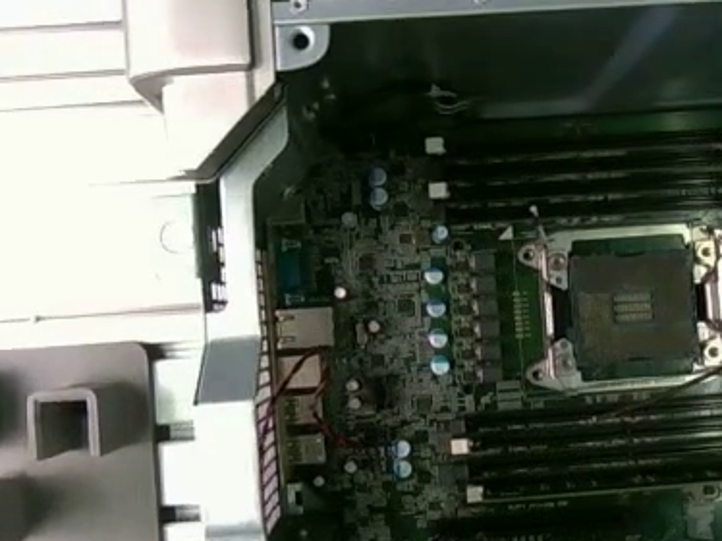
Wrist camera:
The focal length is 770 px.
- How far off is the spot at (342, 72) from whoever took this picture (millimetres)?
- Around 277 millimetres.
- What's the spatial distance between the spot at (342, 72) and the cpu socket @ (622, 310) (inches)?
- Around 7 inches.
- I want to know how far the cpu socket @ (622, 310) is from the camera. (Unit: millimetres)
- Around 347 millimetres.
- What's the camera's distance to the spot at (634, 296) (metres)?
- Around 0.35 metres.
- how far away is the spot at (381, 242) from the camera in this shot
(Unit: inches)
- Around 14 inches.
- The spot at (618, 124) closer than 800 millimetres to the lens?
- Yes.
